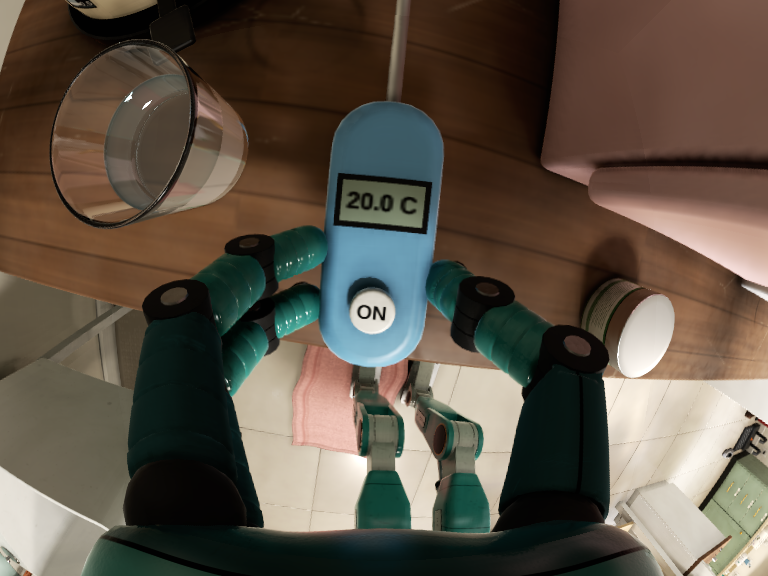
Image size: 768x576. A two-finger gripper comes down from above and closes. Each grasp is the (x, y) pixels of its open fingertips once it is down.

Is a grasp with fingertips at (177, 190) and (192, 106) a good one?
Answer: No

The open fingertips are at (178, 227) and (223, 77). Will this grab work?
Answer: Yes

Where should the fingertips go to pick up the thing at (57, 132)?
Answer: [[163, 222], [210, 75]]

